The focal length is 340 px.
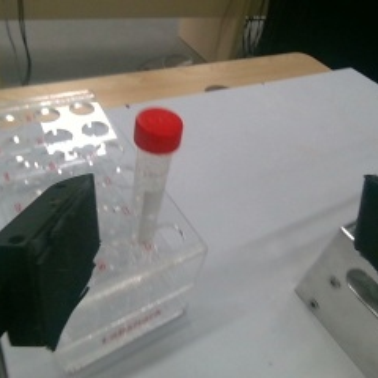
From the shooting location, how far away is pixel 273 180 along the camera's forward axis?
0.33 metres

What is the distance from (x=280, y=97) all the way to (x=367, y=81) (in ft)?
0.60

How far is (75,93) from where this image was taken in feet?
0.82

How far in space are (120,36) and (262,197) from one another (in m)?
2.13

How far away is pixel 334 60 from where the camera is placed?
1168mm

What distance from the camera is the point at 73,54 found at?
1.88m

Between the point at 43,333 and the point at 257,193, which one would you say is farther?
the point at 257,193

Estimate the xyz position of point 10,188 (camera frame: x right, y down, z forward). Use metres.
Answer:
(-0.095, 0.000, 0.181)

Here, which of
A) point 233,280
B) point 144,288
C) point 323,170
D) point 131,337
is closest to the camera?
point 144,288

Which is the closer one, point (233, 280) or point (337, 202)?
point (233, 280)

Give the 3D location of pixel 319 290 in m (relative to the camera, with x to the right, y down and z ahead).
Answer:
(0.085, 0.067, 0.223)

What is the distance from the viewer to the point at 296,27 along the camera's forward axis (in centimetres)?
130.7

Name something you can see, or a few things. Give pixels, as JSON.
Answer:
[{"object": "clear rack", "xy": [118, 260]}]

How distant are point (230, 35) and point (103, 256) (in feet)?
5.82

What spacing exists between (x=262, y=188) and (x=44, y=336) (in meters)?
0.27

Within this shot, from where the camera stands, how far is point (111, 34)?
7.081ft

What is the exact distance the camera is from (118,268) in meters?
0.16

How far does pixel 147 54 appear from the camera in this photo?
201.9 cm
